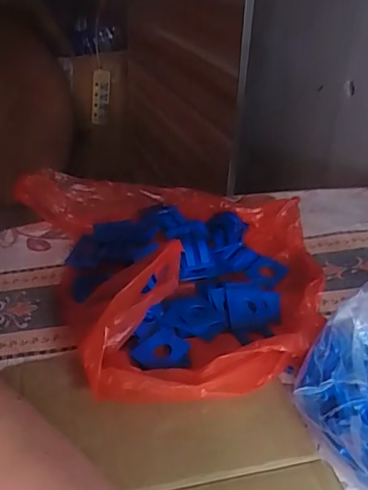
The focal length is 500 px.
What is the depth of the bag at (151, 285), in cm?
49.1
